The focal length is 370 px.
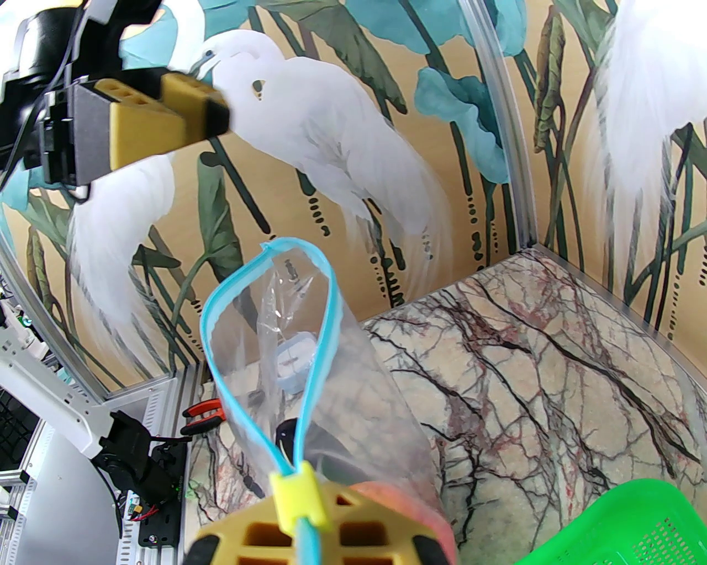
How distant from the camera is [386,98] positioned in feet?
1.80

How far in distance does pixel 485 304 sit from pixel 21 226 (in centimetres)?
87.5

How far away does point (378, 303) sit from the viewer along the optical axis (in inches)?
28.44

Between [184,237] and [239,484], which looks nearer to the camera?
[239,484]

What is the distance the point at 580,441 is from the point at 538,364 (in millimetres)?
138

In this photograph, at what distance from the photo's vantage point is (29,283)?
59.1cm

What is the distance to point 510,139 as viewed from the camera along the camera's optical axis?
23.06 inches

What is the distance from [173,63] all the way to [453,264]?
0.64 m

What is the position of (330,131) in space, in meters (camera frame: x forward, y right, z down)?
(0.565, 0.018, -0.250)

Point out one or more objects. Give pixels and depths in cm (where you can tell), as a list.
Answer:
- yellow slider (301, 502): 7.1 cm
- light-blue zipper (326, 309)

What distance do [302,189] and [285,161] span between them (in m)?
0.06

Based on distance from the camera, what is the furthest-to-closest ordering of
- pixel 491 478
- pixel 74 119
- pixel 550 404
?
pixel 550 404 → pixel 491 478 → pixel 74 119

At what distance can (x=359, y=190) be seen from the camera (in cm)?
61.6

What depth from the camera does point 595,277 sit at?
505mm

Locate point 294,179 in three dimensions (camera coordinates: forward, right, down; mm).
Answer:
(592, -41, -175)

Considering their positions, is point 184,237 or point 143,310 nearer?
point 184,237

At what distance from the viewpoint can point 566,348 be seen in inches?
16.46

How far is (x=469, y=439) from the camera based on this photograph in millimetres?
382
